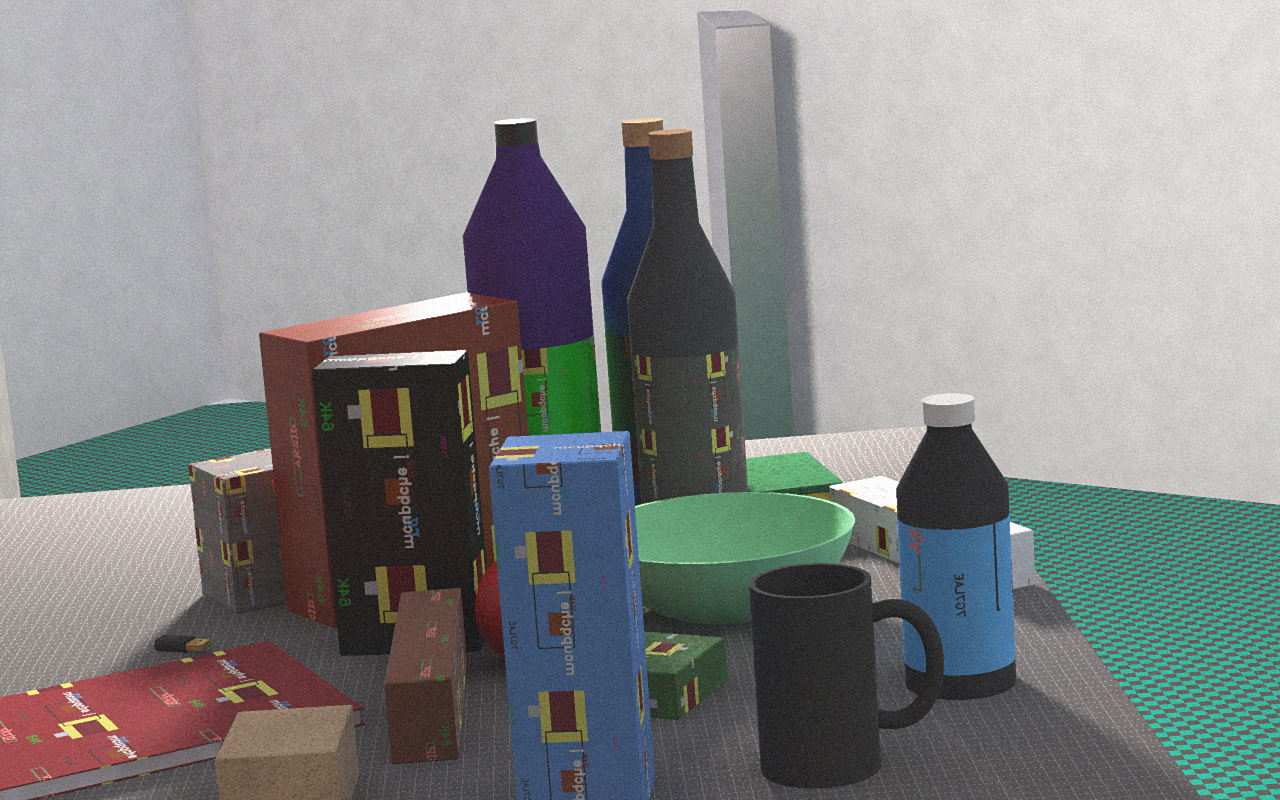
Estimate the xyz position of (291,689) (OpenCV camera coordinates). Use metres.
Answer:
(-0.211, 0.175, 1.558)

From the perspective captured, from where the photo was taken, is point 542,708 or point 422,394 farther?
point 422,394

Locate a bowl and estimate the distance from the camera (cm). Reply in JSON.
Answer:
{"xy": [729, 539], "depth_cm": 176.5}

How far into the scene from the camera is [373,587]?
1640 mm

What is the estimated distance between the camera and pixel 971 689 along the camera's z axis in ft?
4.872

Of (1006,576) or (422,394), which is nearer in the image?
(1006,576)

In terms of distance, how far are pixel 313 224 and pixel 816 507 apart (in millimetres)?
4257

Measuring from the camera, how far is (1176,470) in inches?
184.62

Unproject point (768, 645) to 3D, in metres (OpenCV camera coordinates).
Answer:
(0.068, 0.130, 1.360)

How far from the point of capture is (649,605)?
1657 mm

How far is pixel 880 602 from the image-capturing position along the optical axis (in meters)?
1.373

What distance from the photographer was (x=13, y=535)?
6.639 ft

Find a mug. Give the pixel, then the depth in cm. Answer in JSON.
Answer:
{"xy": [827, 673], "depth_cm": 135.1}

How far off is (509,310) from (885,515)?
29.5cm

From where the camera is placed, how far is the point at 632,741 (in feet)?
4.347

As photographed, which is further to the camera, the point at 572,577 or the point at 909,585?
the point at 909,585

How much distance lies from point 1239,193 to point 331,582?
10.172ft

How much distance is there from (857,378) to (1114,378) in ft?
1.837

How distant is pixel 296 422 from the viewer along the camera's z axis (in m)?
1.702
